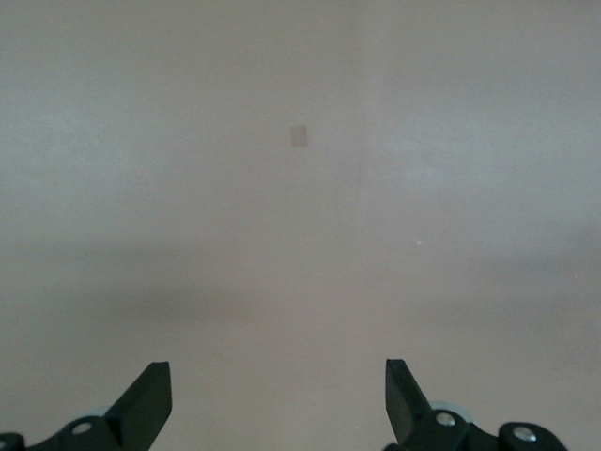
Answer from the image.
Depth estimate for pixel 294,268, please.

It's roughly 0.561 meters from the lens.

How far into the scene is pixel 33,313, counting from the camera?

Depth: 0.550 meters.

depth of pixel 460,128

0.547 meters or so.

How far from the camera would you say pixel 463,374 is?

I'd estimate 0.593 meters.

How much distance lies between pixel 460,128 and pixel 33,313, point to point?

Just about 0.708 meters.

